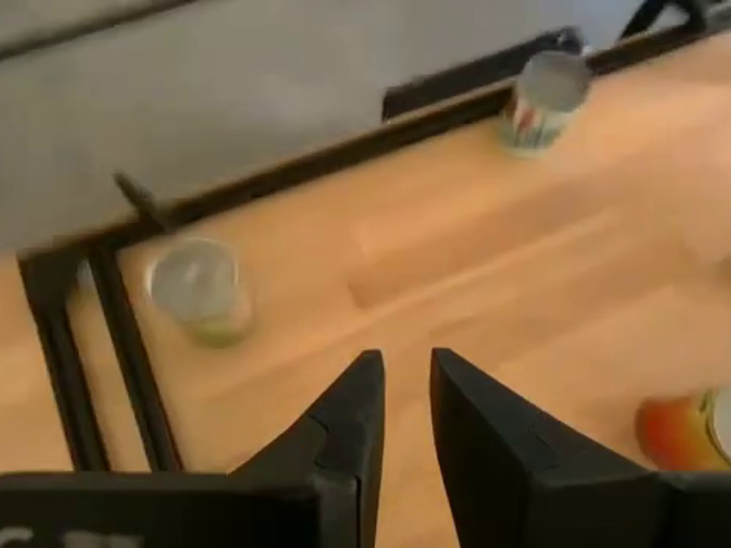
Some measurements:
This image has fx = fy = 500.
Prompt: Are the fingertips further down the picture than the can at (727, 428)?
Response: no

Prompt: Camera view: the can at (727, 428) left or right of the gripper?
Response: right

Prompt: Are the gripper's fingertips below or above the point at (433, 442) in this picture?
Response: above

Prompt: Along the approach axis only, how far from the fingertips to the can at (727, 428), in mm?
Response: 206

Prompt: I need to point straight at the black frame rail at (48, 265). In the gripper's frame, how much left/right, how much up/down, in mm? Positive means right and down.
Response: [-284, 82]

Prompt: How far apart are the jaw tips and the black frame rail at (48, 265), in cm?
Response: 44.0

